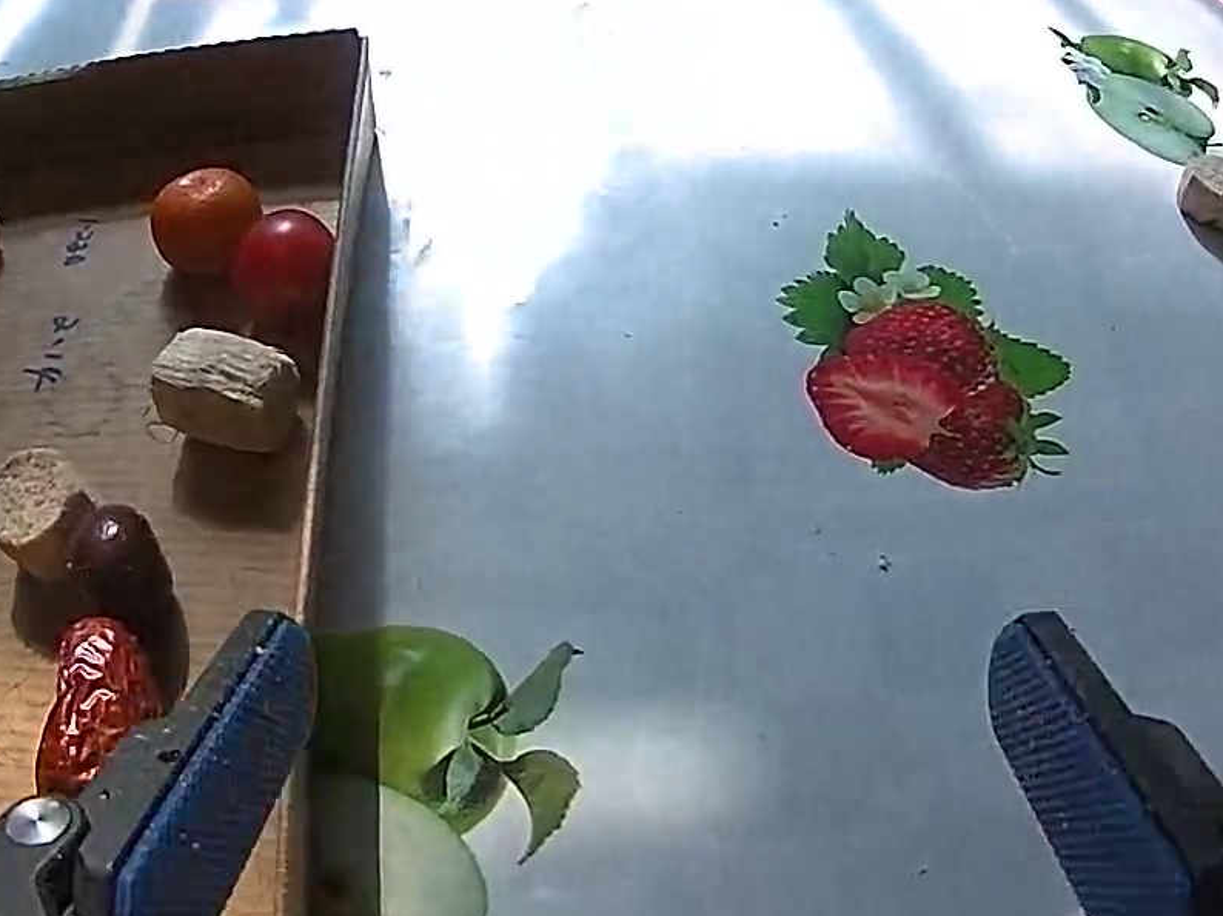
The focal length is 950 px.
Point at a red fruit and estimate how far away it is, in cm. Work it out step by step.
Location: (875, 401)
Endpoints: (824, 356), (933, 437)
Size in pixels = sqrt((933 - 824)^2 + (437 - 356)^2) = 136 px
Actual size ≈ 3.5 cm
Distance from the camera = focal length * actual size / size in pixels = 950 * 3.5 / 136 = 24.4 cm
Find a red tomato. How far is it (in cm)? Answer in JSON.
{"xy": [285, 256], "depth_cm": 22.9}
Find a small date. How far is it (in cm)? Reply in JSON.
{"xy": [105, 679], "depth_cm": 15.5}
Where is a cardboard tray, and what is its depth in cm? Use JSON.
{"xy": [37, 353], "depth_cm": 23.4}
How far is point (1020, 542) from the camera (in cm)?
21.1
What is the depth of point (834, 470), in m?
0.22
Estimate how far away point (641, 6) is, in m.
0.35
